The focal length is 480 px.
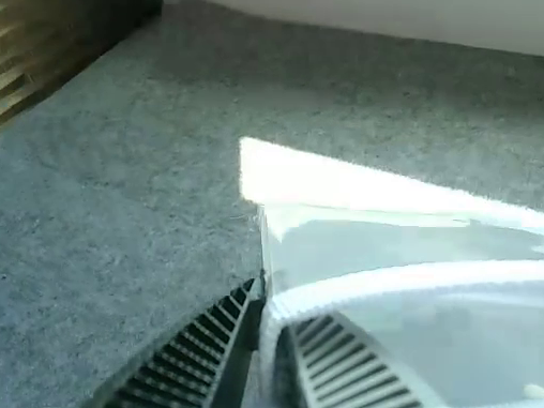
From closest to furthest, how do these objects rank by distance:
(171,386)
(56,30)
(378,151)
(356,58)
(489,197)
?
1. (171,386)
2. (489,197)
3. (378,151)
4. (356,58)
5. (56,30)

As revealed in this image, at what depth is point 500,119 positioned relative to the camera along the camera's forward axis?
0.395 m

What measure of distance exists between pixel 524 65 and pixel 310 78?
19.5 centimetres

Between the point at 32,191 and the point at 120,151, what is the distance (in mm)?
76

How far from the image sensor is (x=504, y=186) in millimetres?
345

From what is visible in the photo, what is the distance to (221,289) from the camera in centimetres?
31.7

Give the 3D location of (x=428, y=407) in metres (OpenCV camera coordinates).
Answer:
(0.027, 0.035, 0.082)

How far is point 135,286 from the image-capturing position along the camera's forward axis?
1.066 feet

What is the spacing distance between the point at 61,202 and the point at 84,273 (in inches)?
3.04

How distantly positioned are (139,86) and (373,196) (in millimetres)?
273

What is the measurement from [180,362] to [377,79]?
1.335 ft

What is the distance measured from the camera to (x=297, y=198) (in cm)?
36.4

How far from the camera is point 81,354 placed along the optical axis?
0.294m

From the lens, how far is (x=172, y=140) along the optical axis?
427 mm

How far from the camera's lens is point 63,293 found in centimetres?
32.4

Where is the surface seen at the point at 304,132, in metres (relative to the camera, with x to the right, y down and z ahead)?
(0.028, -0.062, 0.416)

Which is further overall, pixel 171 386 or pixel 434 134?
pixel 434 134

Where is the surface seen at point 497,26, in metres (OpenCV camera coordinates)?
(0.205, -0.161, 0.440)

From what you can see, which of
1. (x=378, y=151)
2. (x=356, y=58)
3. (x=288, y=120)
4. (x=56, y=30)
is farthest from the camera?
(x=56, y=30)

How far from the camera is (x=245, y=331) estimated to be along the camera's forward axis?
0.376 feet

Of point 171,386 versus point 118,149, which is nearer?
point 171,386

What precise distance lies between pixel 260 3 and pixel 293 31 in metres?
0.048
